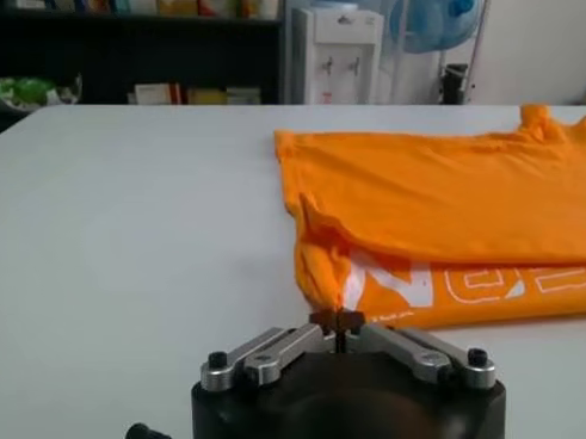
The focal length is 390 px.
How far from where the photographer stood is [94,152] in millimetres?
446

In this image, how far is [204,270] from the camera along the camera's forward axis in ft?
0.89

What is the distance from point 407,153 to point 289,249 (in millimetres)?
234

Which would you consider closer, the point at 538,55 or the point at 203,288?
the point at 203,288

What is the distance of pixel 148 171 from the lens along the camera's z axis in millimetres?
405

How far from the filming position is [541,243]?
0.953ft

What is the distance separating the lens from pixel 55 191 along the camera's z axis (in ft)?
1.20

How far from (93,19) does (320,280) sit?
1620mm

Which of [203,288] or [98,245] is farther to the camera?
[98,245]

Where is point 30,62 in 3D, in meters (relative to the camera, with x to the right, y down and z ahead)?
(-1.073, -0.642, 1.664)

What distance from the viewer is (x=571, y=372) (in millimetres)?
198

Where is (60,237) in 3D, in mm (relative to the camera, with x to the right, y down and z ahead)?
(-174, 14, 302)

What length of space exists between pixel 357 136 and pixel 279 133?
0.10 meters

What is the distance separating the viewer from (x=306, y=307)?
241 mm

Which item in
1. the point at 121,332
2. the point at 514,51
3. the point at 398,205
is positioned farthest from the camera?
the point at 514,51

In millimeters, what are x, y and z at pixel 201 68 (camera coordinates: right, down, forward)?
(-400, -661, 1747)

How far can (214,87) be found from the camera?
5.836 feet

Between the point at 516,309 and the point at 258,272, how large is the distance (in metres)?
0.17

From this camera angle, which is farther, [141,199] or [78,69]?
[78,69]

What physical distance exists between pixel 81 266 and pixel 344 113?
431 millimetres

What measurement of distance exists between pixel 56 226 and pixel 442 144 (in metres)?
0.41

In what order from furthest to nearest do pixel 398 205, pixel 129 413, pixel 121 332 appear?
1. pixel 398 205
2. pixel 121 332
3. pixel 129 413

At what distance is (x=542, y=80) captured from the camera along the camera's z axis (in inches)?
80.39
